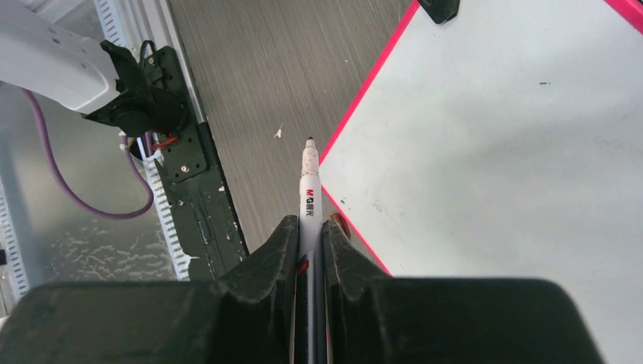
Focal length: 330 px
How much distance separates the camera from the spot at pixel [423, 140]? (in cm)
25.8 cm
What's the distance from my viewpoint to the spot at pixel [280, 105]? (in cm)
44.3 cm
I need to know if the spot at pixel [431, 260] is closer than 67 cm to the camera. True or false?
True
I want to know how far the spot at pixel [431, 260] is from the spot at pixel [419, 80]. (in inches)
6.5 in
